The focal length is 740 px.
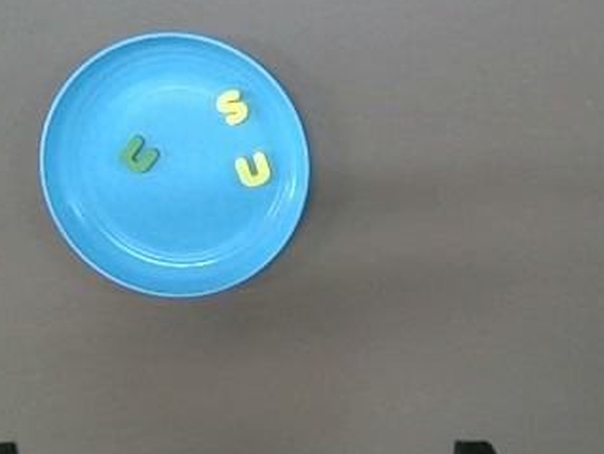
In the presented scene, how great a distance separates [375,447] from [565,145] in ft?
0.949

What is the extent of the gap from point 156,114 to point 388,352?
263 millimetres

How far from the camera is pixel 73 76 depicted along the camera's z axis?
0.515 meters

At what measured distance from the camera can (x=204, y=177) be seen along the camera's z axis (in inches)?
21.87

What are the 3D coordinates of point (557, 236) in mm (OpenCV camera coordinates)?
(198, 7, 578)

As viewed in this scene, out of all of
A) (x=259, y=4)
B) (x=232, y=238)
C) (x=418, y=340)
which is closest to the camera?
(x=259, y=4)

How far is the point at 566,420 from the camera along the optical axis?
621 mm

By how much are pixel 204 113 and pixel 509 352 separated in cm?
30.9

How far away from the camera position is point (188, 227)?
56.4 centimetres

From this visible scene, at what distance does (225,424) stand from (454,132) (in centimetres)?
30.2

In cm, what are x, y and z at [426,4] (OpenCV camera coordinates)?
(9.1, -16.2, 52.9)

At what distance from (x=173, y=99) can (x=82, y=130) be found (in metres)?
0.072

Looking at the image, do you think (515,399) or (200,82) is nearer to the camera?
(200,82)

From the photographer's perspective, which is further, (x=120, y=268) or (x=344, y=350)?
(x=344, y=350)

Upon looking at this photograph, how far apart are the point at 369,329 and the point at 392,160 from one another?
138 mm

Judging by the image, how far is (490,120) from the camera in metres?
0.553

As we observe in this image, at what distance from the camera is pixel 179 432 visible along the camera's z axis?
0.621m

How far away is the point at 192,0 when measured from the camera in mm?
527

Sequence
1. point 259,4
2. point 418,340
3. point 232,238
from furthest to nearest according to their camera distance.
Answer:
point 418,340 → point 232,238 → point 259,4

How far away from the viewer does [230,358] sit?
603 mm

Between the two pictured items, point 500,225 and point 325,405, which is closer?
point 500,225

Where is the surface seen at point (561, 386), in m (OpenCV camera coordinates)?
(0.211, 0.129, 0.613)

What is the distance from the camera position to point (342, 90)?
54.5 cm
